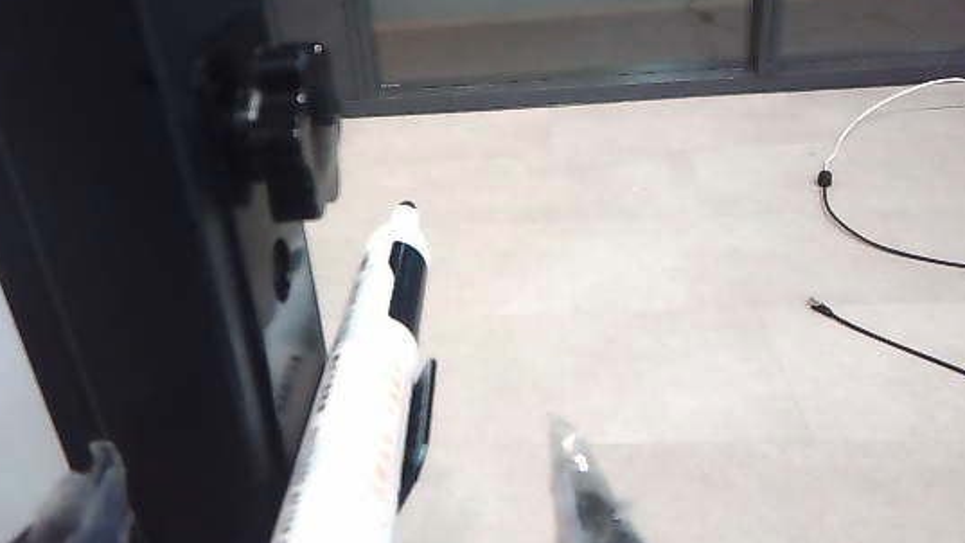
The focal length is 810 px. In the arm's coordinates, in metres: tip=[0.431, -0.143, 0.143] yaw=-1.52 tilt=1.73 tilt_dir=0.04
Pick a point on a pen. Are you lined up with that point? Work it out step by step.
Pen: at (360, 418)
Going straight down, the gripper lands at: (345, 527)
Gap right in the picture ≈ 0.000 m
Gap up in the picture ≈ 0.020 m
Picture right, in the arm's axes = (cos(yaw), sin(yaw)) = (cos(-1.52), sin(-1.52)) = (0.051, -0.999)
Picture up, in the arm's axes = (-sin(yaw), cos(yaw)) = (0.999, 0.051)
Move = gap right × picture right + gap up × picture up = 0.000 × (0.051, -0.999) + 0.020 × (0.999, 0.051) = (0.020, 0.001) m
Target = tip + move = (0.431, -0.143) + (0.020, 0.001) = (0.451, -0.142) m
Distance to move = √(0.020² + 0.001²) = 0.02002 m
Lined up (within 0.02 m)? 0.02002 ≥ 0.02, so no
